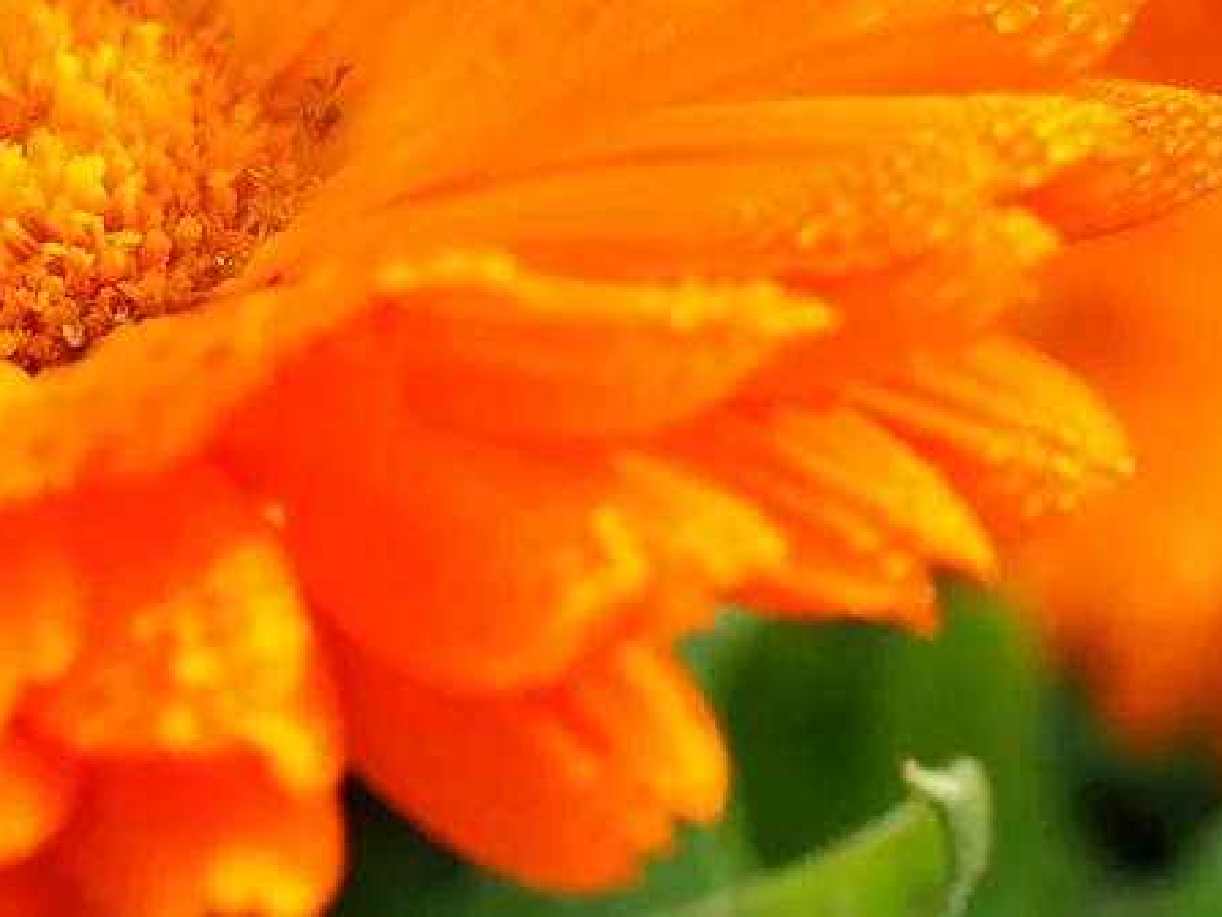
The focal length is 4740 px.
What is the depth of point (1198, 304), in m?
0.221
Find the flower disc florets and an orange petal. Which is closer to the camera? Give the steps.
Flower disc florets: pixel (17, 186), depth ≈ 15.0 cm
Orange petal: pixel (770, 186), depth ≈ 12.5 cm
Depths: 12.5 < 15.0
Answer: orange petal
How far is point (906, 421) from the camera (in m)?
0.128
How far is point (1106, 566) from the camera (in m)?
0.214
